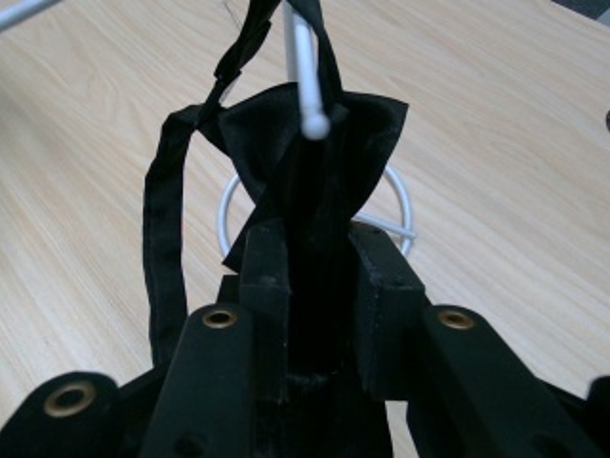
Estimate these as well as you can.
* **the spot at column 458, row 138 distance from lens:** 0.323 metres
* **front-most of the spot at column 330, row 113, the spot at column 527, row 357:** the spot at column 330, row 113
* **lens-to-spot at column 128, row 401 distance:** 0.062 metres
* **closest to lens, the spot at column 119, row 119 or the spot at column 304, row 229:** the spot at column 304, row 229
* **the spot at column 201, row 359 depth from viewpoint:** 0.060 metres
* **direct distance the spot at column 119, row 119–the spot at column 527, row 357:** 0.348 metres
* **real distance the spot at column 128, row 401 to the spot at column 201, row 359:** 0.014 metres
